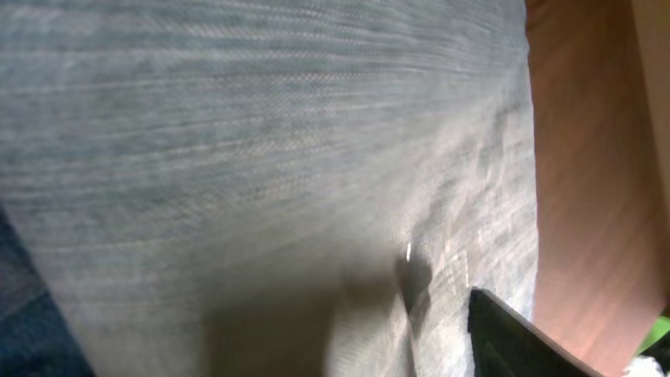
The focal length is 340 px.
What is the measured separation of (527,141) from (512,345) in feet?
0.60

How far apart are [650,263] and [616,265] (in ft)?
0.23

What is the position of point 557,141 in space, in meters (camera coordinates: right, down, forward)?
(0.154, -0.031, 0.231)

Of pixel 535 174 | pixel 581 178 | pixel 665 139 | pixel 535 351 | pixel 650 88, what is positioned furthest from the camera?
pixel 665 139

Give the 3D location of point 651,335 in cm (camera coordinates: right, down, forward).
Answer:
(33.7, 15.7, 35.6)

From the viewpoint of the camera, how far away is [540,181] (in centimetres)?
22.8

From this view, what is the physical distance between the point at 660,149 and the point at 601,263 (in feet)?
0.39

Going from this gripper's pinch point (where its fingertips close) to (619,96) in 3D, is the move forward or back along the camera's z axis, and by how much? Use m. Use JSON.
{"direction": "forward", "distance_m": 0.162}

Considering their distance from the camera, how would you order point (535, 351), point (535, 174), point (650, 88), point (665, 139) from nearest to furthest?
1. point (535, 351)
2. point (535, 174)
3. point (650, 88)
4. point (665, 139)

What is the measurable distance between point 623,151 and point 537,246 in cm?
12.1

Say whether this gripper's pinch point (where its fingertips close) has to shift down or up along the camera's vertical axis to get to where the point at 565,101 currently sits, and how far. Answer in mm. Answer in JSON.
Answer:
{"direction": "up", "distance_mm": 93}

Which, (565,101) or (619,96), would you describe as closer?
(565,101)

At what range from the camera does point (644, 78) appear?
270mm

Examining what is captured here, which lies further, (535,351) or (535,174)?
(535,174)

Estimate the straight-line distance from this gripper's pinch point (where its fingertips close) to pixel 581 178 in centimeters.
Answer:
24.7

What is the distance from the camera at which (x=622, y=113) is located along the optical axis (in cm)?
26.3

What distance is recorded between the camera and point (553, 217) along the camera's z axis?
242 mm

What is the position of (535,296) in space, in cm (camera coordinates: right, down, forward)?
(14.8, 8.0, 24.6)

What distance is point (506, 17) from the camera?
0.619ft

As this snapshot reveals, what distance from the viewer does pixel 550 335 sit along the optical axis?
26.4cm

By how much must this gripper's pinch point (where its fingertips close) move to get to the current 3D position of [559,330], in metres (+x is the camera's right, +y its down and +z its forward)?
(0.183, 0.080, 0.175)

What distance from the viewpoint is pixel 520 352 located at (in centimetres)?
6.3

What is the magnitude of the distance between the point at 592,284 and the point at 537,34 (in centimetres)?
21.3

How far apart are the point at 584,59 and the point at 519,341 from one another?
244 millimetres

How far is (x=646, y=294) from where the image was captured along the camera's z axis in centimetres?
33.5

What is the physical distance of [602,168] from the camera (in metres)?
0.26

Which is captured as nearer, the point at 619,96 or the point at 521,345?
the point at 521,345
